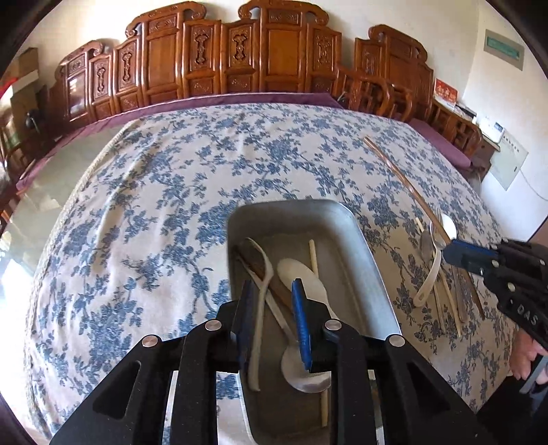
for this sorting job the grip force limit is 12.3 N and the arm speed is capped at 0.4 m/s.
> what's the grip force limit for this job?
the grip force limit is 12.3 N.
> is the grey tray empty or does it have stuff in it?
it has utensils in it
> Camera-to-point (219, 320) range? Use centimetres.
8.4
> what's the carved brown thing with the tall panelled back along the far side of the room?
it's a carved wooden bench or sofa.
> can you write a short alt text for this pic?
a robot gripper reaches over a floral-covered table with a grey tray and scattered utensils.
